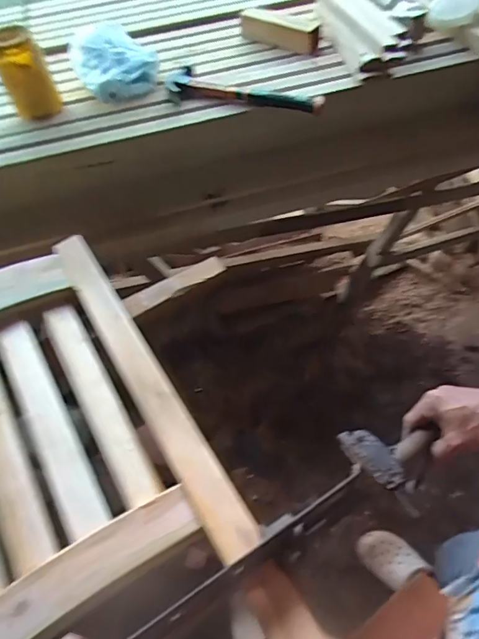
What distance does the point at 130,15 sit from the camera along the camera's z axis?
119.3 cm

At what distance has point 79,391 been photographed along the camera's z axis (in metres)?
0.635

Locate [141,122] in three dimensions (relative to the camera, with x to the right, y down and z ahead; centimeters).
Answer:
(-19.6, -39.5, 89.9)

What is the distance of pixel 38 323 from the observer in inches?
27.53

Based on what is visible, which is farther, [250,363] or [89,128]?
[250,363]

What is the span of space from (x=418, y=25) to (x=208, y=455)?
952 mm

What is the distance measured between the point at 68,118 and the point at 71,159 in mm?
105

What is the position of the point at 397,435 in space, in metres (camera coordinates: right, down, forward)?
(0.510, 0.374, 1.448)

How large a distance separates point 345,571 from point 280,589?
84.8 cm

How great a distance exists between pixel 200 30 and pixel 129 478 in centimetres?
105.3

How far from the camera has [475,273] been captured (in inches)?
65.90

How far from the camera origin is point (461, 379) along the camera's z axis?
1.521 meters

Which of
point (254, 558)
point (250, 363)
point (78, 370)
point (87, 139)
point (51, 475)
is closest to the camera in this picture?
point (254, 558)

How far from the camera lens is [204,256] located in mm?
1379

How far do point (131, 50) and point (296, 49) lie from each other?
360 millimetres

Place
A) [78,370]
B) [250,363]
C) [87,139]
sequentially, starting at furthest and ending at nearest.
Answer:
1. [250,363]
2. [87,139]
3. [78,370]

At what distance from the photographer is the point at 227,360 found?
157.7 centimetres

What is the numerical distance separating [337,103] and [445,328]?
0.993m

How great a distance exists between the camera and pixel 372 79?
88.0cm

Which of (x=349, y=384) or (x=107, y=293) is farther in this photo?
(x=349, y=384)

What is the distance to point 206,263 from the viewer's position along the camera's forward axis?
76.5cm

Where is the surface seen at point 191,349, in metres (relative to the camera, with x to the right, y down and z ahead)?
(-0.164, 0.102, 1.524)
